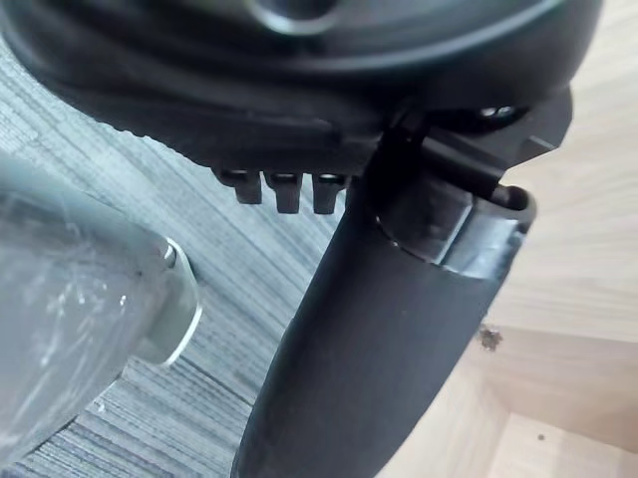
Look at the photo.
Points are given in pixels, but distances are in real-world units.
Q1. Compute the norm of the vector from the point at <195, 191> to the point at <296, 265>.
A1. 19.3 centimeters

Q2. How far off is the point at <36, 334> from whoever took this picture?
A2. 10.3 centimeters

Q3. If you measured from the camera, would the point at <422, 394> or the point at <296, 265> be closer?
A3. the point at <422, 394>

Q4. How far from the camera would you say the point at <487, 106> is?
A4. 4.5 centimeters

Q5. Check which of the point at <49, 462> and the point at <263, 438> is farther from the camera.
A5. the point at <49, 462>

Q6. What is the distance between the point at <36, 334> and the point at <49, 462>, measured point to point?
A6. 38.6 centimeters

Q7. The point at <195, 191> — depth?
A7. 43.7 centimeters

